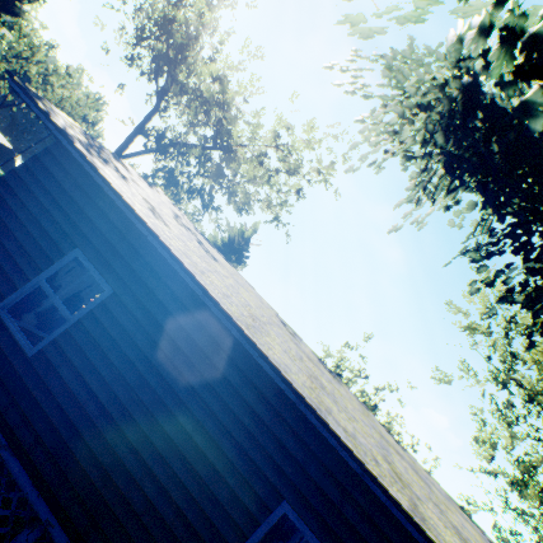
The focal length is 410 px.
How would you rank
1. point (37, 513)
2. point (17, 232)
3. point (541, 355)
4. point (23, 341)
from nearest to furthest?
point (37, 513) < point (23, 341) < point (17, 232) < point (541, 355)

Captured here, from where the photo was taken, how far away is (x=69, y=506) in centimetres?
540

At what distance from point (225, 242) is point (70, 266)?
22.1 m

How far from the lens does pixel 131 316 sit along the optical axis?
250 inches

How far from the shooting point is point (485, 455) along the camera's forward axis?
1194 inches

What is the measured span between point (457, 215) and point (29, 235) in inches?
466

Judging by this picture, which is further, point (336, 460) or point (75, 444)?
point (336, 460)

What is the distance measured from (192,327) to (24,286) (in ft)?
9.32

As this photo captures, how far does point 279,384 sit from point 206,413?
1556mm

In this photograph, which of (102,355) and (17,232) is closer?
(102,355)

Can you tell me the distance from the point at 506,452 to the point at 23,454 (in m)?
33.1

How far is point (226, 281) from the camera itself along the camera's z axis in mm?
7934

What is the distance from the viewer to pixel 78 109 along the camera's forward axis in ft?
194

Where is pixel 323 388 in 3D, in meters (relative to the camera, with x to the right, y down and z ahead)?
(0.84, 1.99, 7.27)

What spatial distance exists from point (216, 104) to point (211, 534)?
67.7 feet

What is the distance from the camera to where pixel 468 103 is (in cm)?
829

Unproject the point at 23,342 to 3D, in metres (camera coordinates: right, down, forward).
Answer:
(-3.87, 1.11, 5.93)

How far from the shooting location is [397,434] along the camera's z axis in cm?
4363

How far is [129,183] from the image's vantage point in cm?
732

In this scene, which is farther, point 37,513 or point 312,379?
point 312,379

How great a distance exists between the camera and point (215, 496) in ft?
18.9

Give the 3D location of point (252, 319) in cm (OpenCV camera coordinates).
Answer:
(-35, 77, 664)

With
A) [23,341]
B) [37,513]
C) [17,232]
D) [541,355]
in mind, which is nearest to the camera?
[37,513]
